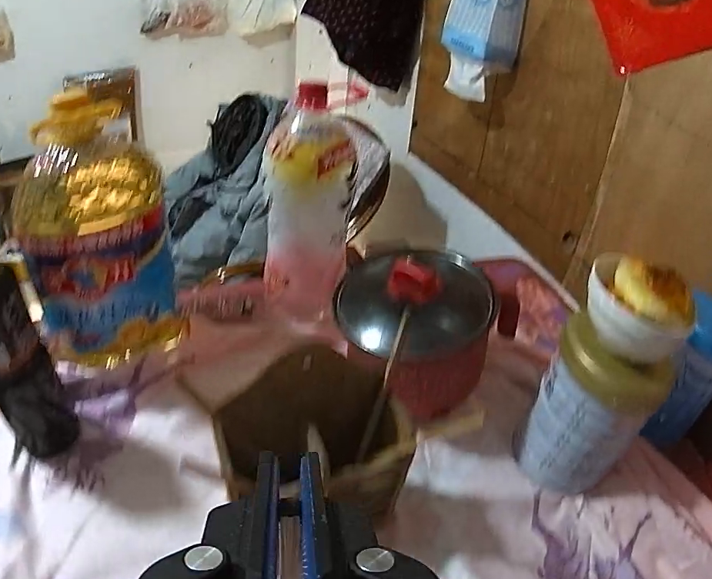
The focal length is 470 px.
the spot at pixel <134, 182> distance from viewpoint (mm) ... 410
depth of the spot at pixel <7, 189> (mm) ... 1881
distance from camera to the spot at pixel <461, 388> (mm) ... 495
